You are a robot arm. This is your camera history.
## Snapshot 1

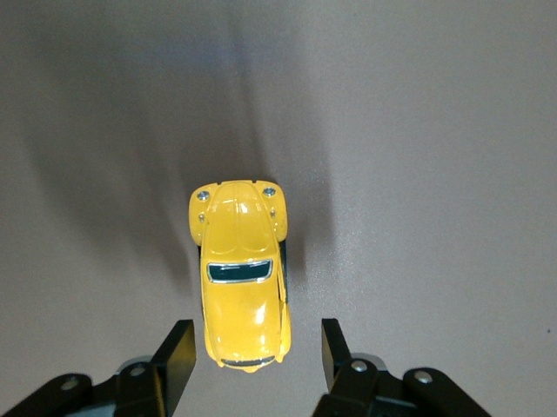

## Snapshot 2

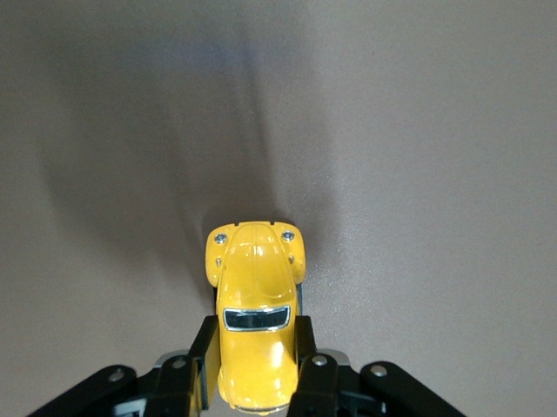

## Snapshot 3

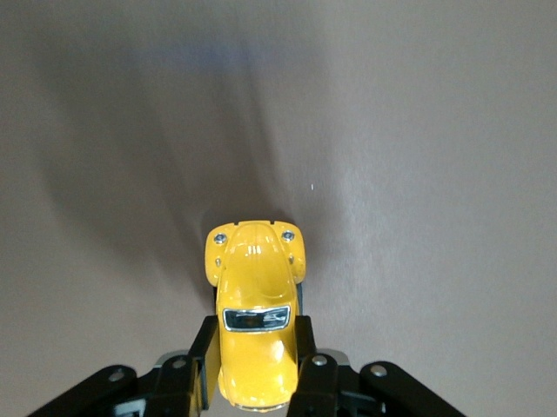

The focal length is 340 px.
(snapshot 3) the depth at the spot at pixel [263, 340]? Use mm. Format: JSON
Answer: {"result_mm": 134}
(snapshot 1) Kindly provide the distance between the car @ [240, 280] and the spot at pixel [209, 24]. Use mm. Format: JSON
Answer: {"result_mm": 113}
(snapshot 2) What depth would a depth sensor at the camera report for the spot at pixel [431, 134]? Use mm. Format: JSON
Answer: {"result_mm": 157}
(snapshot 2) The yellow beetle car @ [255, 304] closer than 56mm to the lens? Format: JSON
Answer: {"result": false}
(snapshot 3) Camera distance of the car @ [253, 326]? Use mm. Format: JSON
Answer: {"result_mm": 134}
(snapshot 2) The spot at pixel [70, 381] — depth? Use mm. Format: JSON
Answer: {"result_mm": 178}
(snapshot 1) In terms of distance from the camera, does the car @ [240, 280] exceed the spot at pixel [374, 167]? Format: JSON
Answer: {"result": false}
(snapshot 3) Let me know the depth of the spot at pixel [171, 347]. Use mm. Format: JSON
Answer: {"result_mm": 176}
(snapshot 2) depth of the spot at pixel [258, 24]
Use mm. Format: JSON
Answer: {"result_mm": 143}
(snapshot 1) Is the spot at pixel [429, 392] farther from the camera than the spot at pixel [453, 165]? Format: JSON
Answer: {"result": false}
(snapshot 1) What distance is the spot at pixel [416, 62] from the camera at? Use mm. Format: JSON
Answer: {"result_mm": 157}
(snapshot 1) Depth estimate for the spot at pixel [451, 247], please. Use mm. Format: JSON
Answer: {"result_mm": 182}
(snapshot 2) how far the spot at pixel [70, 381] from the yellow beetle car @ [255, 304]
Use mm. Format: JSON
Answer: {"result_mm": 122}
